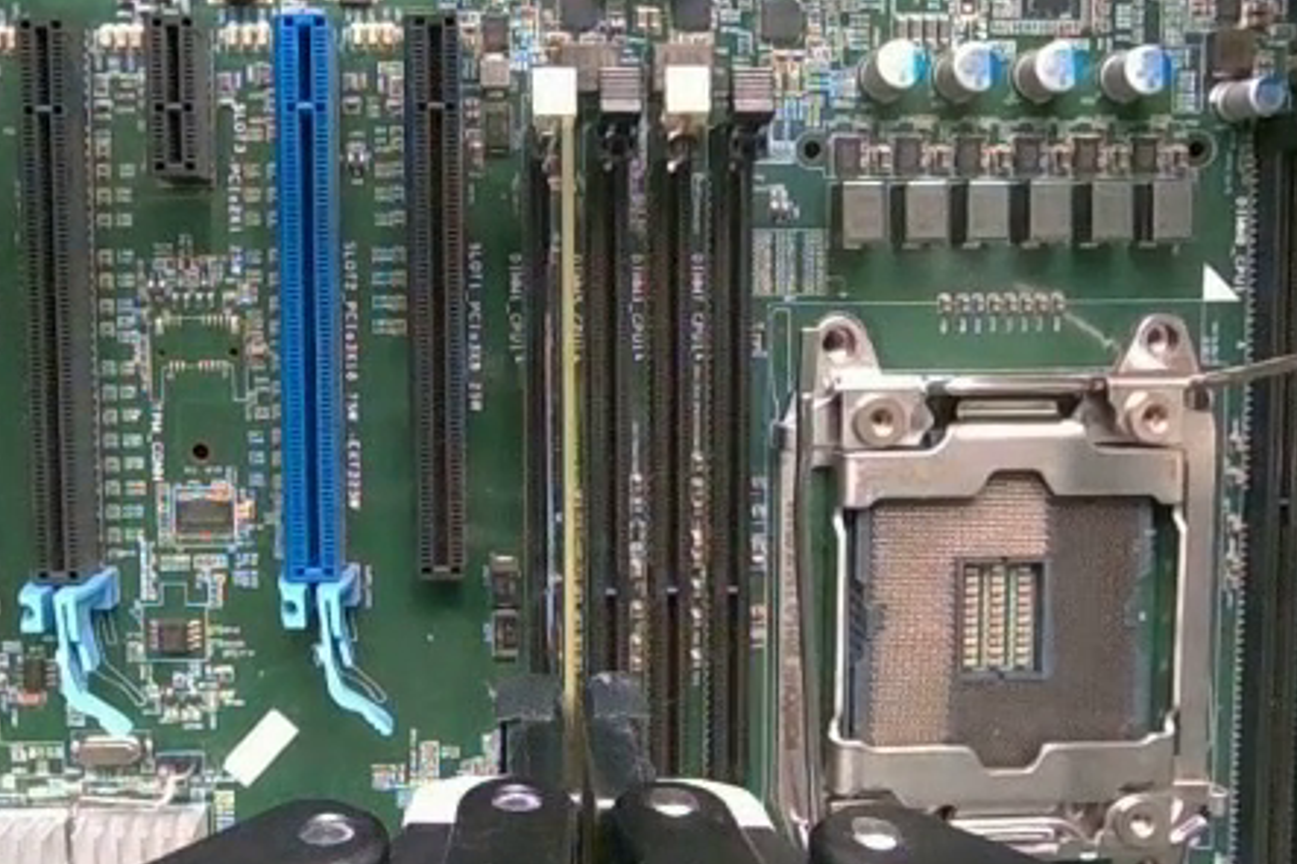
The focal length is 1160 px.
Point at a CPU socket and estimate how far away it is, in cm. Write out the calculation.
Position in the image: (996, 540)
Endpoints: (780, 606), (1213, 606)
Apparent size = 1213 - 780 = 433 px
True size ≈ 7.6 cm
Depth = focal length × true size / apparent size = 1160 × 7.6 / 433 = 20.4 cm
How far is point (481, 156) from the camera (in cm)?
19.3
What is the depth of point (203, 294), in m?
0.193
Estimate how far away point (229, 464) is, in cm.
19.5
